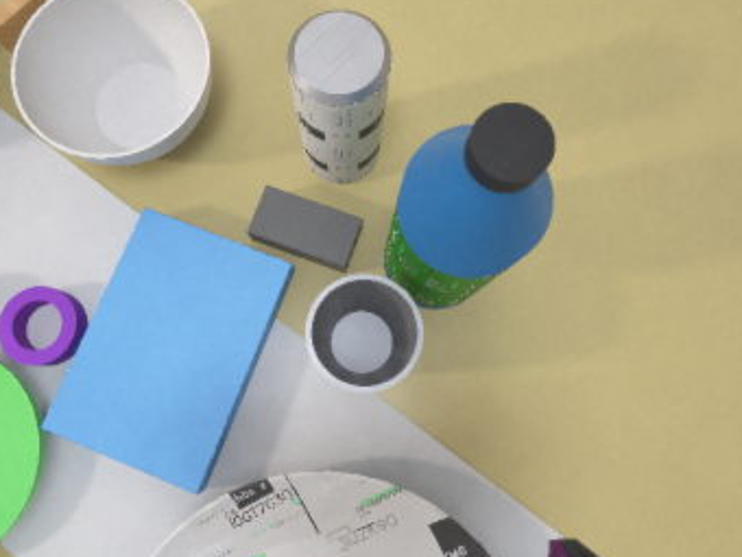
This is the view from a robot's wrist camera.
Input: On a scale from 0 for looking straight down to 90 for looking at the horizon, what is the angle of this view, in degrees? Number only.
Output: 10
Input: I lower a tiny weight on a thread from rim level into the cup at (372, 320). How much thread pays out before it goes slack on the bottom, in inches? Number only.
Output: 3.0
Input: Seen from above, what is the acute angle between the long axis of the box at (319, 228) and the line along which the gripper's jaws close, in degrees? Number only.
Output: 19
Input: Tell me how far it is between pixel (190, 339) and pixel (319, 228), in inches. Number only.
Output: 4.2
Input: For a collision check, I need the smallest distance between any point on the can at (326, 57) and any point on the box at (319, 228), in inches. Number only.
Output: 0.8
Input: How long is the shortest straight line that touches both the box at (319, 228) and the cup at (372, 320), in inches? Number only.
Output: 0.8
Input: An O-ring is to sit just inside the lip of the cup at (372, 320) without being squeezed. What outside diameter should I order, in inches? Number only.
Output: 2.2
